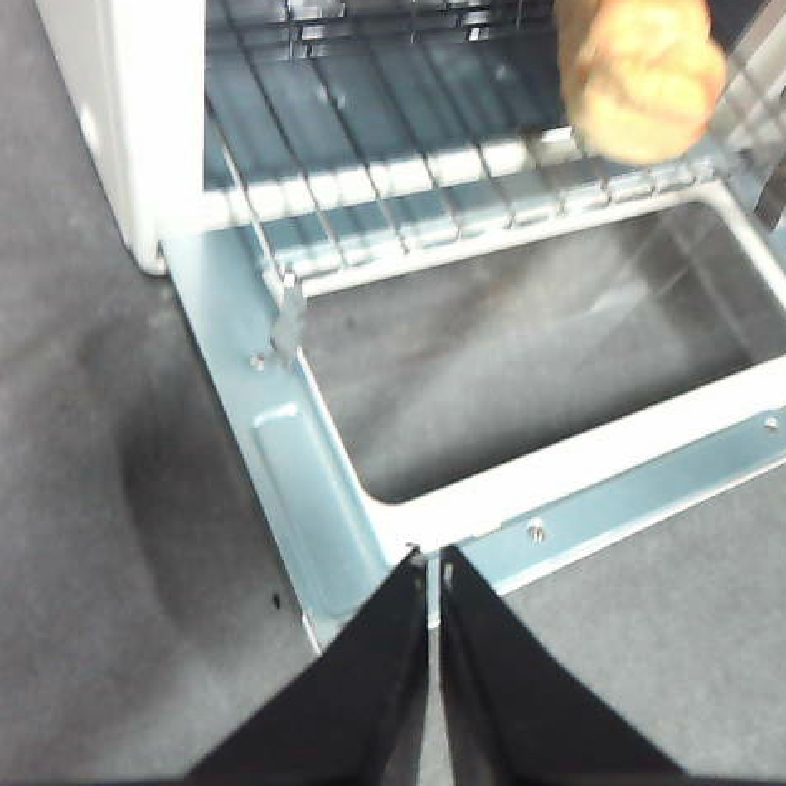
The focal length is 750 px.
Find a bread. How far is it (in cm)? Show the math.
Location: (642, 73)
Edges: (561, 77), (727, 77)
Span in the image = 727 - 561 = 166 px
Physical span ≈ 6.6 cm
Depth = focal length * physical span / span in the image = 750 * 6.6 / 166 = 29.8 cm
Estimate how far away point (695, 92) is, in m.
0.298
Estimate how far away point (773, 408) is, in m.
0.320
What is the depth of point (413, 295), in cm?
35.0
